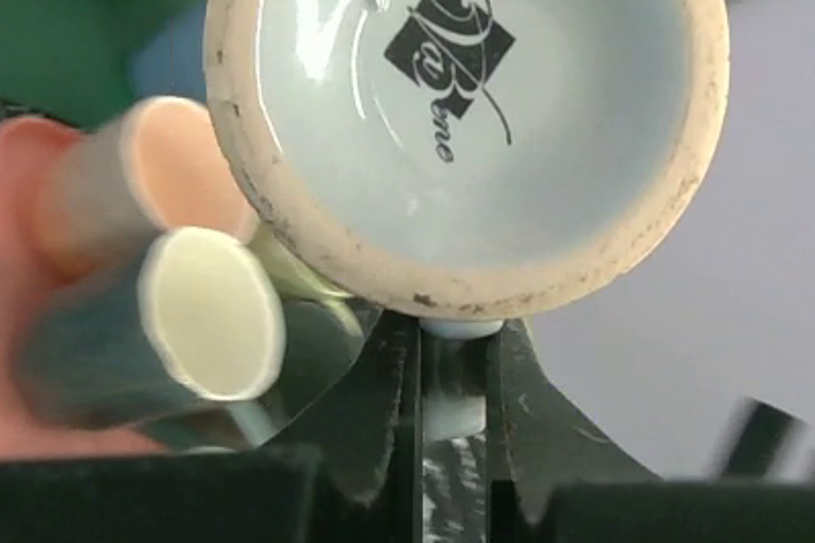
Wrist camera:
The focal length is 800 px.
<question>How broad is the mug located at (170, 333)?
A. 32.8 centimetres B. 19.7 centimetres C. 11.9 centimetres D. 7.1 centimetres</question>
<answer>D</answer>
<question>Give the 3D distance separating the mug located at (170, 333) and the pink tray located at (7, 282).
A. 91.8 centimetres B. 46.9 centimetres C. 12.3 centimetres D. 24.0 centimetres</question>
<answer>C</answer>
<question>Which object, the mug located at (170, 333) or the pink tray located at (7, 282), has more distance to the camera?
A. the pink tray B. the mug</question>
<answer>A</answer>
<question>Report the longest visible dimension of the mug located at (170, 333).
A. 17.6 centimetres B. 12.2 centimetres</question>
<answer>B</answer>
